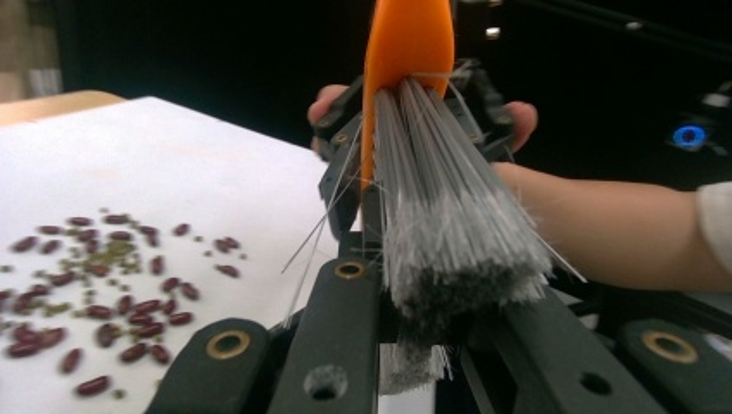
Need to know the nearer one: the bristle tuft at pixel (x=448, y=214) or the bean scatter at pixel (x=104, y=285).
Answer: It looks like the bristle tuft is nearer.
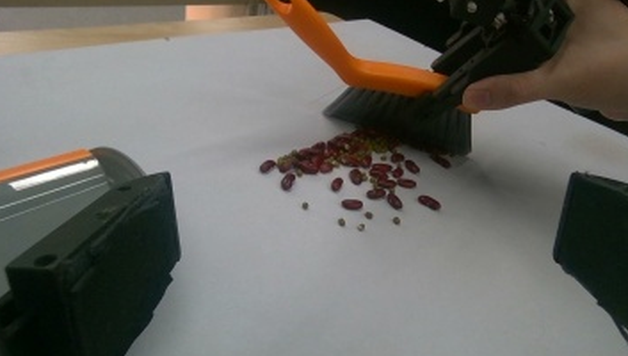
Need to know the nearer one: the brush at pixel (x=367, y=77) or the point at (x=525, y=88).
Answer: It looks like the point at (x=525, y=88) is nearer.
